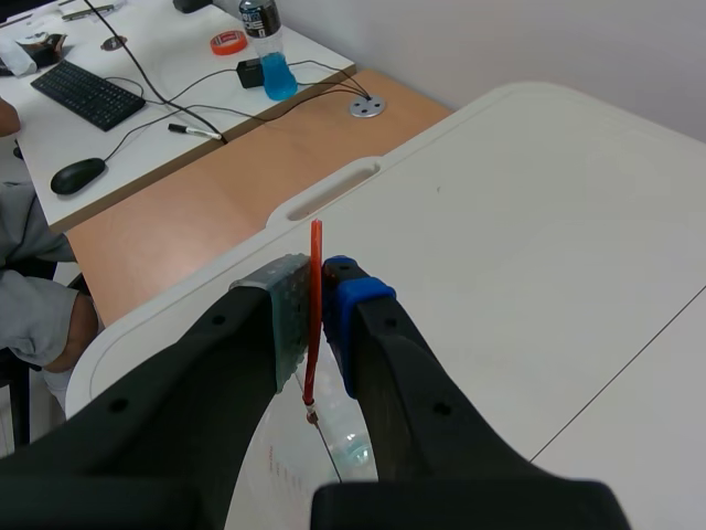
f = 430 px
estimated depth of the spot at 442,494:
4 centimetres.
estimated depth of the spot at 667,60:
48 centimetres.
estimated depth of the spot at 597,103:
43 centimetres.
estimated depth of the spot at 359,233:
37 centimetres.
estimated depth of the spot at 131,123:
91 centimetres.
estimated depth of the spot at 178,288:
35 centimetres.
